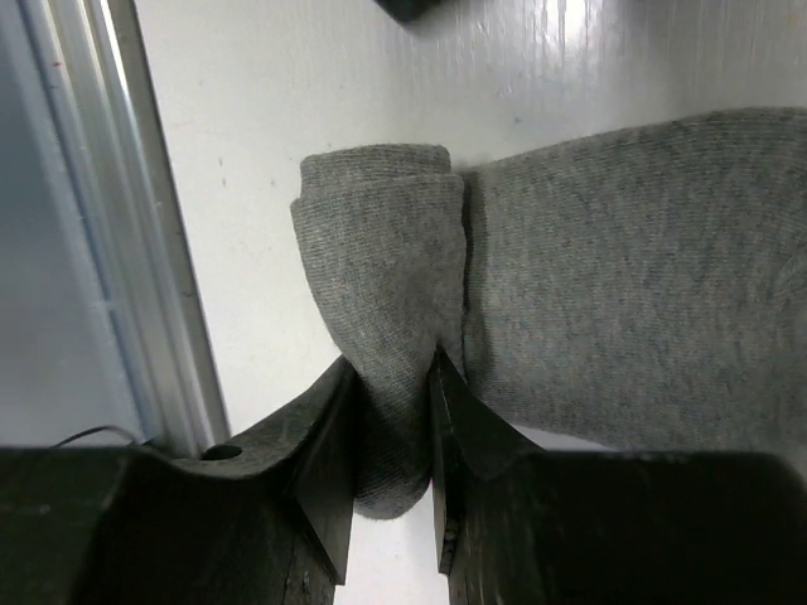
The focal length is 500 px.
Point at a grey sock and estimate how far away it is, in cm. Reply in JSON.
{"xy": [376, 213], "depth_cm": 11.5}
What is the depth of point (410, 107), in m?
0.141
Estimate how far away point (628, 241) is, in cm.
11.8
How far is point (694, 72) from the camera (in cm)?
10.3
